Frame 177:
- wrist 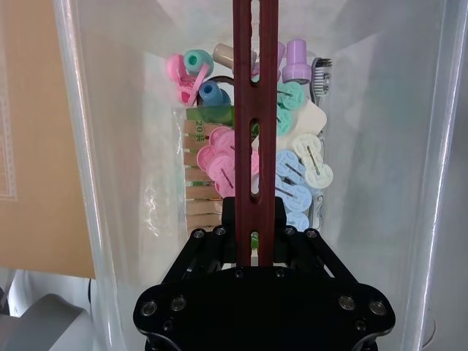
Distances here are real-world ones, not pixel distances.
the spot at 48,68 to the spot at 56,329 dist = 43.9 cm
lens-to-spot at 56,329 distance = 49.8 cm
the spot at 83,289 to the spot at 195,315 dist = 69.6 cm
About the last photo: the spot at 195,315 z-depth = 10.5 cm
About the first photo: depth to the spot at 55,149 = 46.1 cm
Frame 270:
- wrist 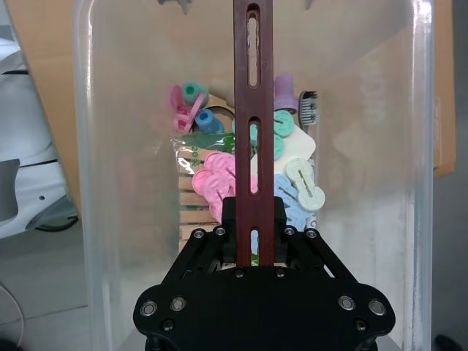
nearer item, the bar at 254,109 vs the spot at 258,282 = The spot at 258,282
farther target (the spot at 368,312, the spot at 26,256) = The spot at 26,256
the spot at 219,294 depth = 11.3 cm
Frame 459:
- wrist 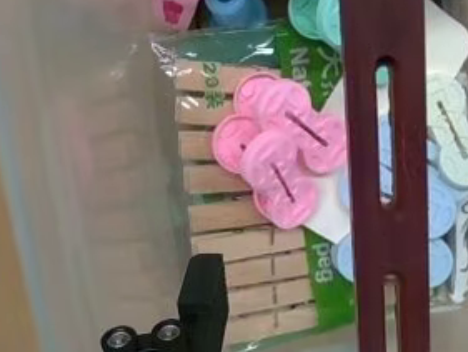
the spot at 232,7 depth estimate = 27.3 cm
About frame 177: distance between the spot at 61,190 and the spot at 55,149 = 7.2 cm
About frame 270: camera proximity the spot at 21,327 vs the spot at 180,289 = The spot at 180,289
